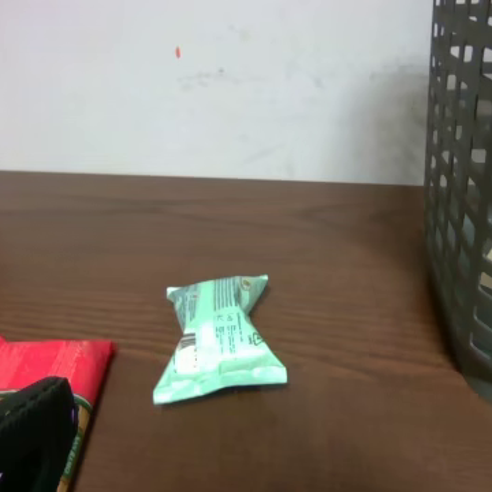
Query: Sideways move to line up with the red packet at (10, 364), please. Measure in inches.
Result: left by 7 in
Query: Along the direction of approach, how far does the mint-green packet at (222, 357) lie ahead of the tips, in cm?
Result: about 16 cm
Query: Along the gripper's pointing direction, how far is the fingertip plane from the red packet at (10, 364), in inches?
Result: about 6 in
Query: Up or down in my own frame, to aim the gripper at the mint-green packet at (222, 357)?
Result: down
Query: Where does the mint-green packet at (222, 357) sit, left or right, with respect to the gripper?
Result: left
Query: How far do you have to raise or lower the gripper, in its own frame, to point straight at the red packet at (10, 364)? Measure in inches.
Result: down by 5 in
